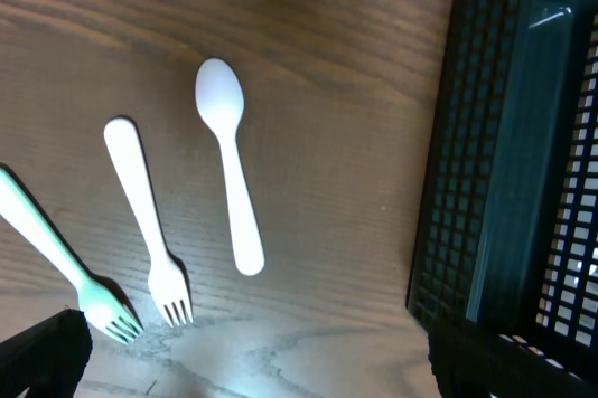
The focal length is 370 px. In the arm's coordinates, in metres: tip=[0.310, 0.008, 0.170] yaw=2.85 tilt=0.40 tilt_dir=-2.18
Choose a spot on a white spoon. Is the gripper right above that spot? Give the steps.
White spoon: pixel (220, 95)
Spot straight below the gripper: (221, 227)
Offset right in the image ≈ -0.001 m
Offset up in the image ≈ 0.097 m
Image right, in the arm's axes = (cos(yaw), sin(yaw)) = (cos(2.85), sin(2.85)) = (-0.958, 0.287)
Image up, in the arm's axes = (-sin(yaw), cos(yaw)) = (-0.287, -0.958)
Move = offset right × image right + offset up × image up = -0.001 × (-0.958, 0.287) + 0.097 × (-0.287, -0.958) = (-0.027, -0.093) m
New position = tip + move = (0.310, 0.008) + (-0.027, -0.093) = (0.283, -0.085) m
Length of the move = √((-0.027)² + (-0.093)²) = 0.097 m
Lined up (within 0.02 m)? 0.097 ≥ 0.02, so no
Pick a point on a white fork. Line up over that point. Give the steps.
White fork: pixel (167, 283)
Spot straight below the gripper: (221, 227)
Offset right in the image ≈ -0.041 m
Offset up in the image ≈ -0.041 m
Image right, in the arm's axes = (cos(yaw), sin(yaw)) = (cos(2.85), sin(2.85)) = (-0.958, 0.287)
Image up, in the arm's axes = (-sin(yaw), cos(yaw)) = (-0.287, -0.958)
Move = offset right × image right + offset up × image up = -0.041 × (-0.958, 0.287) + (-0.041) × (-0.287, -0.958) = (0.051, 0.028) m
New position = tip + move = (0.310, 0.008) + (0.051, 0.028) = (0.361, 0.036) m
Length of the move = √(0.051² + 0.028²) = 0.058 m
Lined up before moving (within 0.02 m)? 0.058 ≥ 0.02, so no
